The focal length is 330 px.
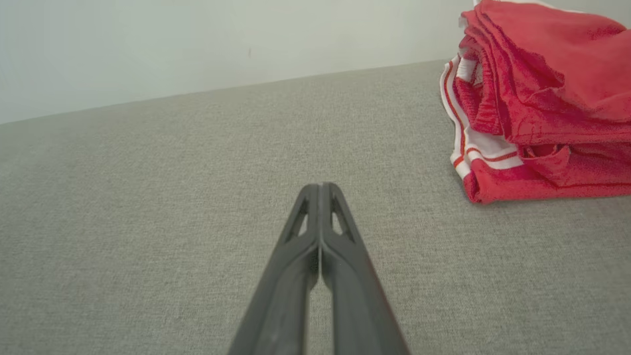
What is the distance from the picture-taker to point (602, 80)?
197 mm

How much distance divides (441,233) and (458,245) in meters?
0.01

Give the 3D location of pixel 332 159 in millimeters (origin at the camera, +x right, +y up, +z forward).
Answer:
(14, 15, 269)

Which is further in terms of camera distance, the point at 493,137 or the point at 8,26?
the point at 8,26

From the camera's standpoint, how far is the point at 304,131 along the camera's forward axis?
310 mm

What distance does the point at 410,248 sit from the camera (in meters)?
0.20

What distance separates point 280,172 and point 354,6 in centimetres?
41.6

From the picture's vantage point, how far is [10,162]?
0.37 meters

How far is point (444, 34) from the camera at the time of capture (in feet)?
1.85

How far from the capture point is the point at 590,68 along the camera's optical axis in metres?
0.20

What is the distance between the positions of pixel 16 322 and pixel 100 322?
0.211 ft

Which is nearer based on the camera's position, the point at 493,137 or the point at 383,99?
the point at 493,137

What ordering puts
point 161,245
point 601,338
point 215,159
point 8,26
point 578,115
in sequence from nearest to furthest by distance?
point 601,338 < point 578,115 < point 161,245 < point 215,159 < point 8,26

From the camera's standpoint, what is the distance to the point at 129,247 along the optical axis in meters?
0.23

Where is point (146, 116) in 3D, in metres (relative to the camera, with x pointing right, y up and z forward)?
(-0.209, 0.076, 0.409)

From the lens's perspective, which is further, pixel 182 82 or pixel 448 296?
pixel 182 82

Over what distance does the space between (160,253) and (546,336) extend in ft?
0.77

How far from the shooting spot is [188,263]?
214 mm

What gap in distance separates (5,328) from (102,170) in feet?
0.50

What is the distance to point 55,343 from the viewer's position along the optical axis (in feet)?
0.63

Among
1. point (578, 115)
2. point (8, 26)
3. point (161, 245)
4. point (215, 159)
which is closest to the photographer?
point (578, 115)

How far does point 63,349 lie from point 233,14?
1.788 ft

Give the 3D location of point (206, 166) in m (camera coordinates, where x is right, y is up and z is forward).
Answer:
(-0.097, 0.010, 0.290)
